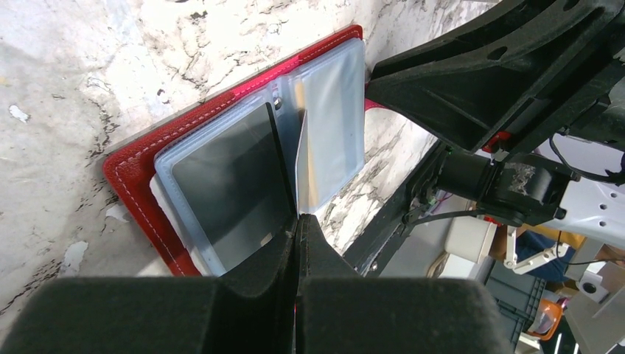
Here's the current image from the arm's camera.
Between the surface at (124,99) and the surface at (199,172), the lens is nearest to the surface at (124,99).
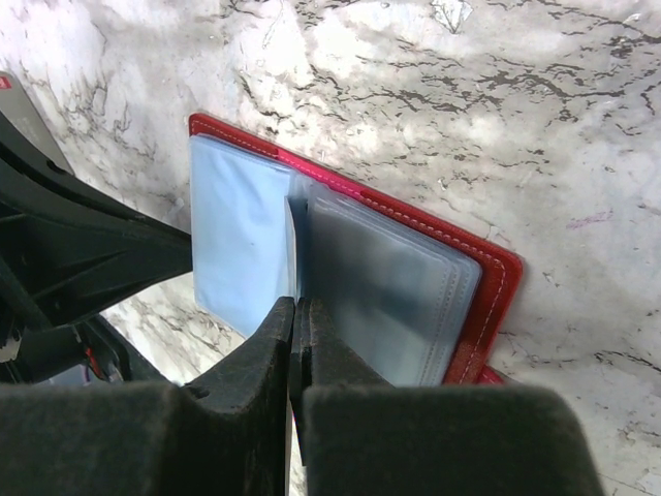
Between the surface at (382,238) and the surface at (158,67), the lens is nearest to the surface at (382,238).
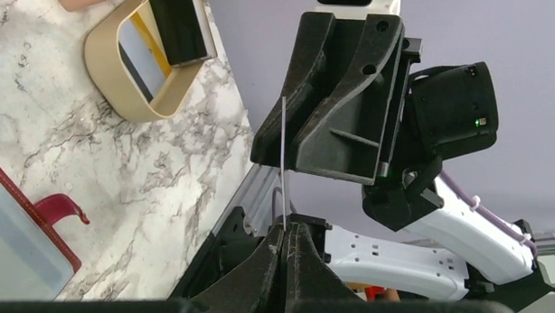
Between the surface at (174,223) and the surface at (83,41), the lens is nearest to the surface at (83,41).
